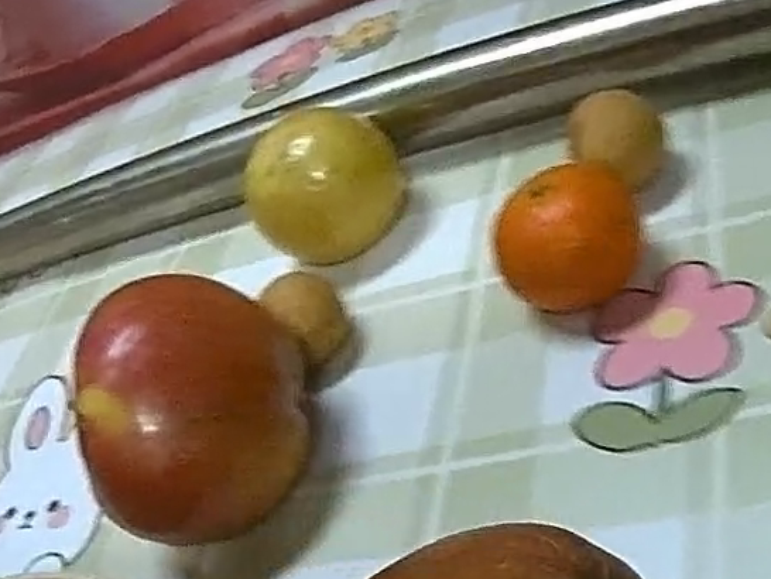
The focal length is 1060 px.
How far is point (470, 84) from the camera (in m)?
0.322
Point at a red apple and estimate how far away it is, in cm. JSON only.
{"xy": [192, 383], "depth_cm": 24.1}
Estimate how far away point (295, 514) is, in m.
0.263
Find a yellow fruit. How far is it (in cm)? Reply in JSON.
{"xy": [325, 185], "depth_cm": 30.8}
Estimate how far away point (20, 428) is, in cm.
35.5
